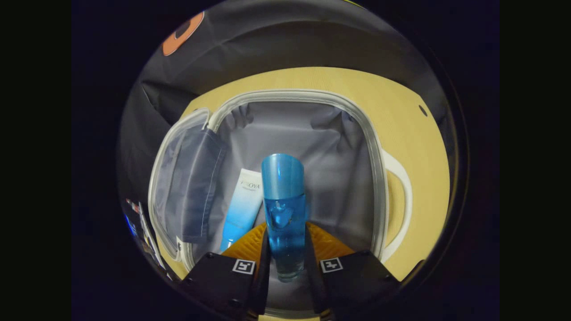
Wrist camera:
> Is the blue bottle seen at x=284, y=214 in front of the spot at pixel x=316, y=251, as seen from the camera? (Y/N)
N
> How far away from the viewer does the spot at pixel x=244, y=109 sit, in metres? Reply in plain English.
Along the camera's viewing axis, the spot at pixel x=244, y=109 is 0.209 metres out.
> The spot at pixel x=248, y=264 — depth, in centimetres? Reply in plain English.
From the lens, the spot at pixel x=248, y=264 is about 7.1 centimetres away.
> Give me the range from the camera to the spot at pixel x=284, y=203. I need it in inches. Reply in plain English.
Relative to the camera, the spot at pixel x=284, y=203 sits at a depth of 4.3 inches.
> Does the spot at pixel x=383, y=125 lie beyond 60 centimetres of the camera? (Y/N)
N
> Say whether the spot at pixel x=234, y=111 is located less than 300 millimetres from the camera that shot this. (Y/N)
Y
